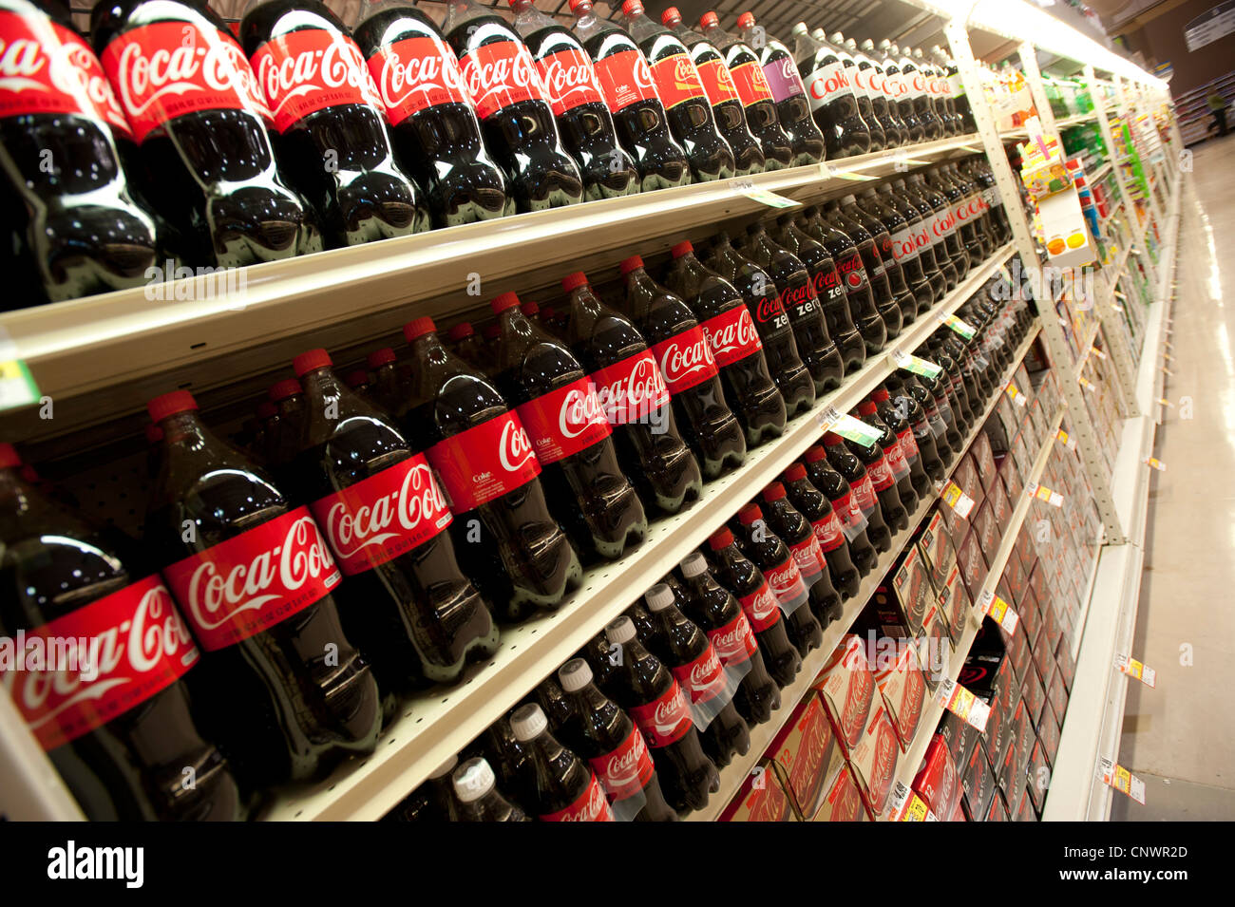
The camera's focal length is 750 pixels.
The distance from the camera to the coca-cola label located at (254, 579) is 52 centimetres.
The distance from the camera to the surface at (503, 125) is 74 centimetres.
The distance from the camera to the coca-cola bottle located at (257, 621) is 53 centimetres.
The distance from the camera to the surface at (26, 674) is 43 centimetres.
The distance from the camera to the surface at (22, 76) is 45 centimetres.
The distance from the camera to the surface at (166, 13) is 52 centimetres.
